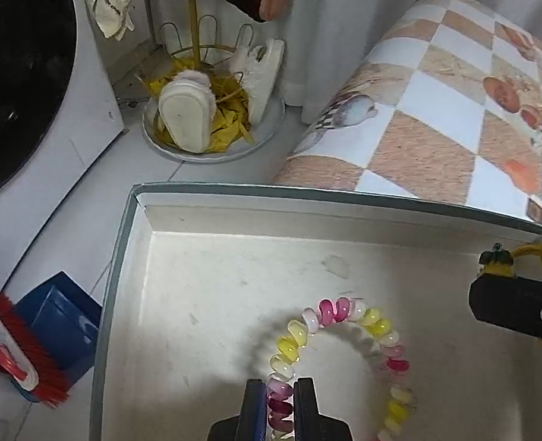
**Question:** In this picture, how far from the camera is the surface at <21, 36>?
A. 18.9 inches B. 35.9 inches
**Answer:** A

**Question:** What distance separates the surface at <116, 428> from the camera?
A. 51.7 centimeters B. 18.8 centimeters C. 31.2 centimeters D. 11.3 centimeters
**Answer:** D

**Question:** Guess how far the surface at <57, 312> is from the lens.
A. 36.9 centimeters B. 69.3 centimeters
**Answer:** B

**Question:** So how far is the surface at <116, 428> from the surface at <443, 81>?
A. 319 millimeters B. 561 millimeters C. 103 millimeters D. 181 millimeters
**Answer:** A

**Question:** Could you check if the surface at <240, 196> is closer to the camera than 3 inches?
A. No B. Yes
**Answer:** A

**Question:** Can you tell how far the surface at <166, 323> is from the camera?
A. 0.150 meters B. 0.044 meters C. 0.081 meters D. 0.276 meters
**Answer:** A

